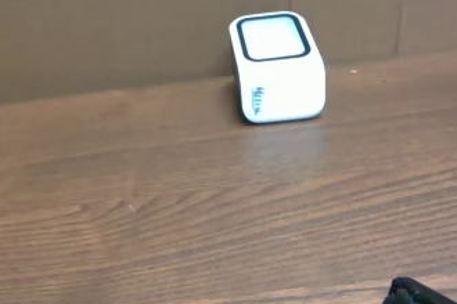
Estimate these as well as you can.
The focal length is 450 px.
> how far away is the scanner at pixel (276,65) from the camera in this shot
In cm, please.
47.1
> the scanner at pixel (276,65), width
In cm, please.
9.2
